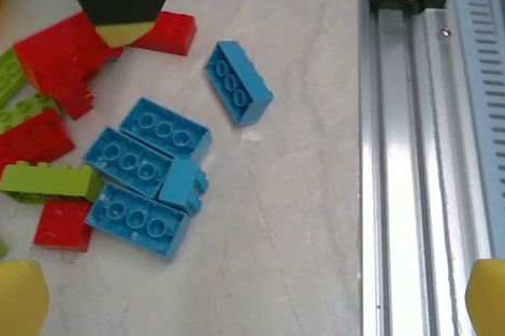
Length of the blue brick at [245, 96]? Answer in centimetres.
6.8 cm.
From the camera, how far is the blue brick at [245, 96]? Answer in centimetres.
32.3 cm.
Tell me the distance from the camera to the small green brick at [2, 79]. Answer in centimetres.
36.2 cm.
